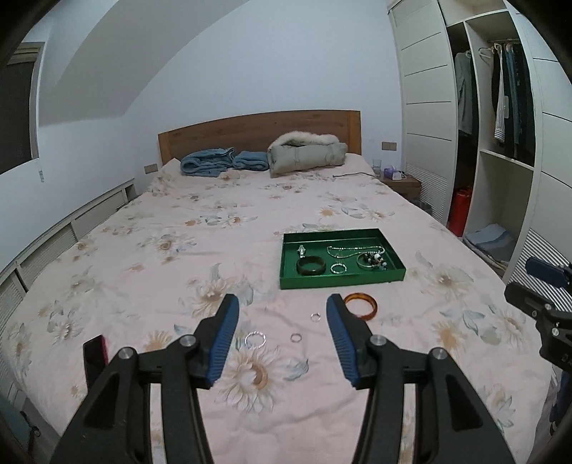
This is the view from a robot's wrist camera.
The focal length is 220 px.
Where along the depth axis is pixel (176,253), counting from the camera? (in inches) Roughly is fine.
The depth is 26 in.
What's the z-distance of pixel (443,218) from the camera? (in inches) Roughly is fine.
Roughly 54 in.
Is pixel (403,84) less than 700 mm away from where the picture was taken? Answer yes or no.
No
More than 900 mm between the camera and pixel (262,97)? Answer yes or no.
Yes
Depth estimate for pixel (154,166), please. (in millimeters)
Roughly 1885 mm.
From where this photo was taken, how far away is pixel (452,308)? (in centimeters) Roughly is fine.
Maybe 36 cm.
